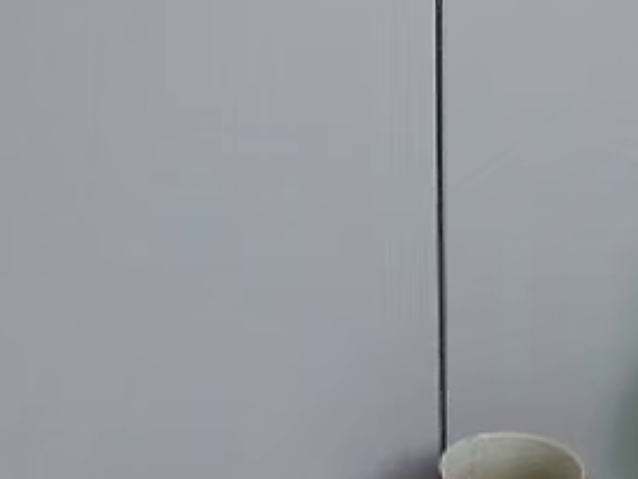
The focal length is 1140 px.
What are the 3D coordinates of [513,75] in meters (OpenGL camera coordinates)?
(0.104, 0.087, -0.623)

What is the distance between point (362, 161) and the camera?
62.9 cm

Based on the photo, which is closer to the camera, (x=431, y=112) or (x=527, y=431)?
(x=431, y=112)

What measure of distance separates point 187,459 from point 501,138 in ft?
0.856

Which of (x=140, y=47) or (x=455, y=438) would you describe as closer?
(x=140, y=47)

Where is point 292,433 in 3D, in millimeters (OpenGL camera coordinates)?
(-16, -116, -675)

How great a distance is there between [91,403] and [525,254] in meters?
0.264

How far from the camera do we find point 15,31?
59.2cm

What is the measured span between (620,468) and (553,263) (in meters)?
0.145

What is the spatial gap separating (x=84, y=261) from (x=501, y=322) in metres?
0.241

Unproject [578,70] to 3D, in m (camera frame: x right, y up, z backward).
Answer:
(0.139, 0.090, -0.626)

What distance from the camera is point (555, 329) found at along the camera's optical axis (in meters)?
0.671

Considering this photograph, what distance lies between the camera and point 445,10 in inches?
24.01

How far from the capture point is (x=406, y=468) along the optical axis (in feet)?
2.262

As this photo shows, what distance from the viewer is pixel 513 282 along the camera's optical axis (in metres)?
0.659

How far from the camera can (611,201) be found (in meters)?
0.650

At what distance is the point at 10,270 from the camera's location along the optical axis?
0.629m

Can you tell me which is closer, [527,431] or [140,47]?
[140,47]

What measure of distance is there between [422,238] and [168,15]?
0.605 feet

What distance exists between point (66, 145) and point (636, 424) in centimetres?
37.5

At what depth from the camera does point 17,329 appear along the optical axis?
25.18 inches
